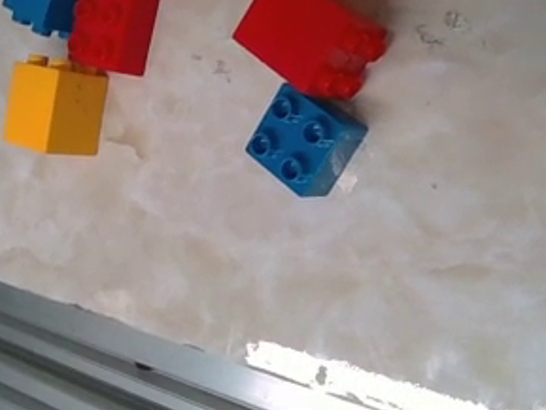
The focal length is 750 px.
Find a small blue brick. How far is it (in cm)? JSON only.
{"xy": [307, 142], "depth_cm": 26.8}
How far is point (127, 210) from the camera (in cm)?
34.6
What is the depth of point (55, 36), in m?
0.376
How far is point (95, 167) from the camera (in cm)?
35.8
